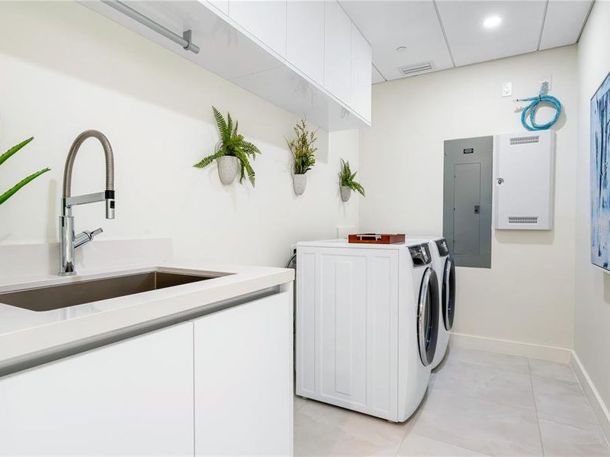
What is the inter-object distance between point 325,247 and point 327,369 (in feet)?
2.41

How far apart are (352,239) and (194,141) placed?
1.09m

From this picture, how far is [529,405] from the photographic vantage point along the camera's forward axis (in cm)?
230

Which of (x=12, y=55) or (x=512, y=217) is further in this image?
(x=512, y=217)

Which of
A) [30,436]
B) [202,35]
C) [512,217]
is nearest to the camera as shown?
[30,436]

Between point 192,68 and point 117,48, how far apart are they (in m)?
0.39

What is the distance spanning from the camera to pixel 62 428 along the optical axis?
0.63 meters

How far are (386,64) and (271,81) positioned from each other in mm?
1725

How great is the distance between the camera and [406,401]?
2000 mm

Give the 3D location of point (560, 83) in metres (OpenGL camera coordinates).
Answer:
(2.05, 1.17, -3.04)

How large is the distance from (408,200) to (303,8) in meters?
2.23

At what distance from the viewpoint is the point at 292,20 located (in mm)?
1752

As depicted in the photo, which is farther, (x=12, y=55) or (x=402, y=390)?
(x=402, y=390)

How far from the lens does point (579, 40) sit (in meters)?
2.91

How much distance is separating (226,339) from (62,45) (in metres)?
1.14

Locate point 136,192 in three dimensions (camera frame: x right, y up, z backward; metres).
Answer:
(-0.70, 0.15, -1.50)

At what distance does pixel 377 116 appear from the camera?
3.80 m

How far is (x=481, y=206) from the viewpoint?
10.9 feet

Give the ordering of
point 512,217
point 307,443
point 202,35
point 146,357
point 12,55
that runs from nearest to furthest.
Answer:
point 146,357 < point 12,55 < point 202,35 < point 307,443 < point 512,217

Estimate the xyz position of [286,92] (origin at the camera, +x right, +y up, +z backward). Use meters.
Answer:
(-0.11, 0.78, -2.12)

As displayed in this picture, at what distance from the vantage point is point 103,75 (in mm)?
1367

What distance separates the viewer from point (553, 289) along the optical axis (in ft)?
10.2

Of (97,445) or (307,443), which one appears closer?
(97,445)
